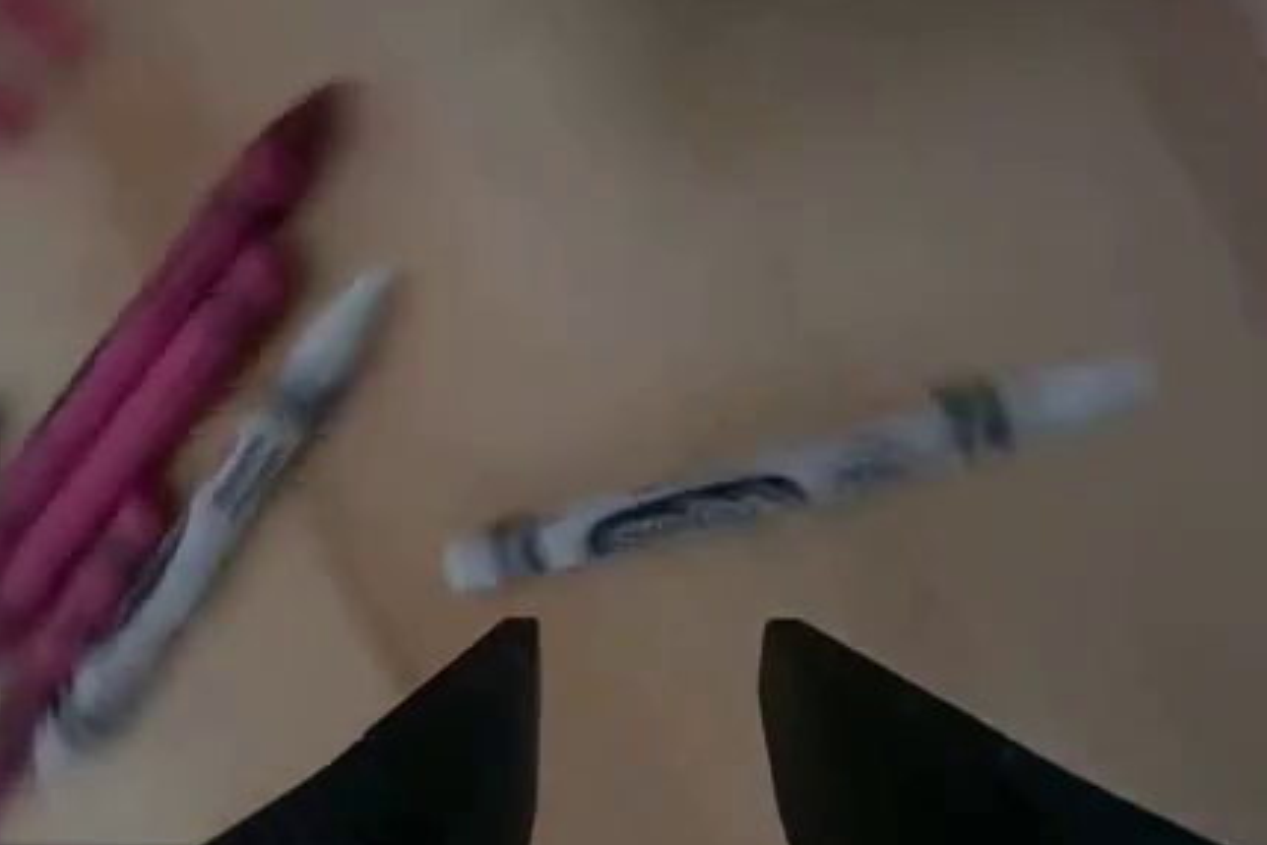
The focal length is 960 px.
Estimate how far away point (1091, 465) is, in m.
0.123
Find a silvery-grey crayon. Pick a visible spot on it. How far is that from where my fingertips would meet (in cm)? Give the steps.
Where the fingertips would meet: pixel (662, 669), depth ≈ 11.0 cm
Silvery-grey crayon: pixel (984, 418), depth ≈ 12.4 cm
Forward = object depth − fingertip depth = 12.4 − 11.0 = 1.4 cm
Right of the fingertips ≈ 4.3 cm
Down from the fingertips ≈ -3.0 cm
Straight-line distance = √(forward² + right² + down²) = √(1.4² + 4.3² + (-3.0)²) = 5.4 cm
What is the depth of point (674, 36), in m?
0.126
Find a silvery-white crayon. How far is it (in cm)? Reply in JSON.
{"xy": [116, 672], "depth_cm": 14.5}
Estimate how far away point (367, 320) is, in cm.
13.5
